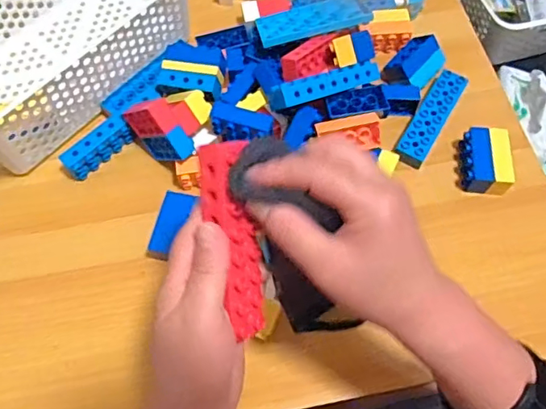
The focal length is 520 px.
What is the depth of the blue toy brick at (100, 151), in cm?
56.0
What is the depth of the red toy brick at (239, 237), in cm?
32.5
